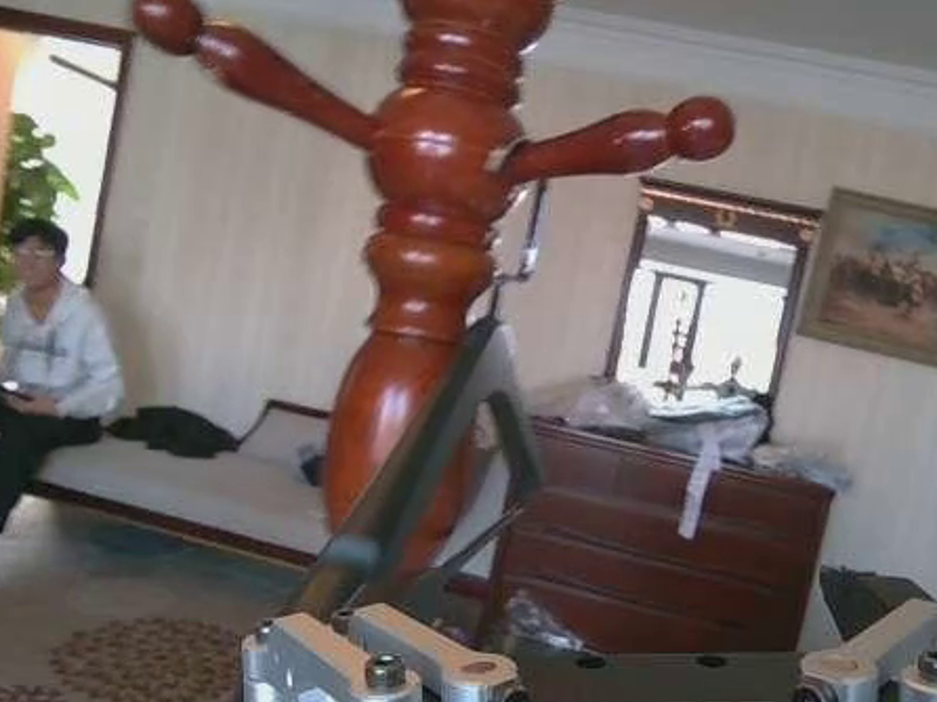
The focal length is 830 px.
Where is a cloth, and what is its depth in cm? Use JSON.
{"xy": [61, 360], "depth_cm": 308.9}
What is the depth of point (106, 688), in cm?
230.9
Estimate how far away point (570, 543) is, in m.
3.10
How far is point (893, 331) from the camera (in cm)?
337.9
